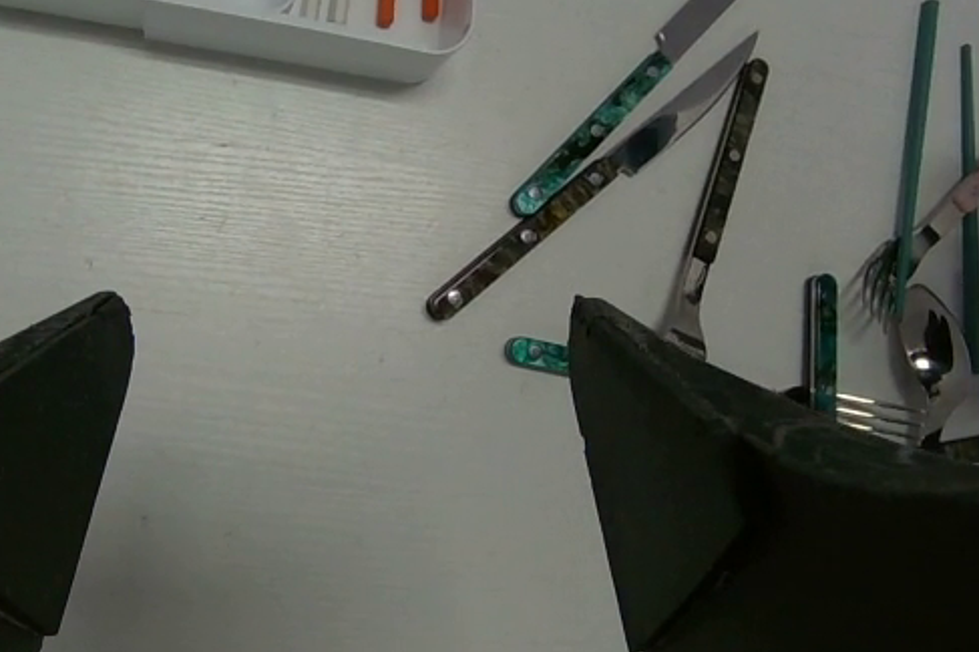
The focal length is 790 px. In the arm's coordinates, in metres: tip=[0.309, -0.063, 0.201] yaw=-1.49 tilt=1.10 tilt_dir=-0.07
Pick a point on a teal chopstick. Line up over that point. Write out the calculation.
Teal chopstick: at (973, 282)
Spot straight below the gripper: (240, 349)
Gap right in the picture ≈ 0.393 m
Gap up in the picture ≈ 0.038 m
Picture right, in the arm's axes = (cos(yaw), sin(yaw)) = (cos(-1.49), sin(-1.49)) = (0.081, -0.997)
Picture up, in the arm's axes = (-sin(yaw), cos(yaw)) = (0.997, 0.081)
Move = gap right × picture right + gap up × picture up = 0.393 × (0.081, -0.997) + 0.038 × (0.997, 0.081) = (0.070, -0.389) m
New position = tip + move = (0.309, -0.063) + (0.070, -0.389) = (0.379, -0.452) m
Length of the move = √(0.070² + (-0.389)²) = 0.395 m
Lined up before moving (within 0.02 m)? 0.395 ≥ 0.02, so no
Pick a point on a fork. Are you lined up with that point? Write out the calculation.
Fork: at (879, 276)
Spot straight below the gripper: (240, 349)
Gap right in the picture ≈ 0.332 m
Gap up in the picture ≈ 0.040 m
Picture right, in the arm's axes = (cos(yaw), sin(yaw)) = (cos(-1.49), sin(-1.49)) = (0.081, -0.997)
Picture up, in the arm's axes = (-sin(yaw), cos(yaw)) = (0.997, 0.081)
Move = gap right × picture right + gap up × picture up = 0.332 × (0.081, -0.997) + 0.040 × (0.997, 0.081) = (0.067, -0.328) m
New position = tip + move = (0.309, -0.063) + (0.067, -0.328) = (0.376, -0.391) m
Length of the move = √(0.067² + (-0.328)²) = 0.335 m
Lined up (within 0.02 m)? 0.335 ≥ 0.02, so no
